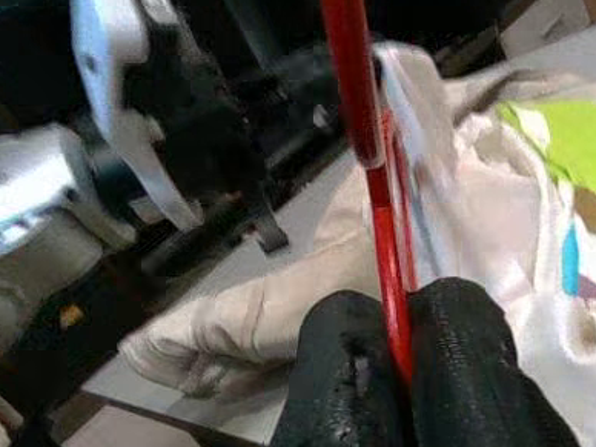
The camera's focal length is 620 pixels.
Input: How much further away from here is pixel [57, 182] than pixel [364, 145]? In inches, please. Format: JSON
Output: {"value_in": 7.3}
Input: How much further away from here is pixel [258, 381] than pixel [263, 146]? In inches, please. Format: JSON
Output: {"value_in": 6.6}
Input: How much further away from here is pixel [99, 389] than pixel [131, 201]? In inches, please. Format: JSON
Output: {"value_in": 14.6}
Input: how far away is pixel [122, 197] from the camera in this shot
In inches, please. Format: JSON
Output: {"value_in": 11.1}
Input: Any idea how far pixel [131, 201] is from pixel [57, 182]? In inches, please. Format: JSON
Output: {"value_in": 1.2}
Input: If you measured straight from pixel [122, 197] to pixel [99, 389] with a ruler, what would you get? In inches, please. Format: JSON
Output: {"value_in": 17.2}
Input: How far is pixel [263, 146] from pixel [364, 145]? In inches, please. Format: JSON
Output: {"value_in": 8.3}
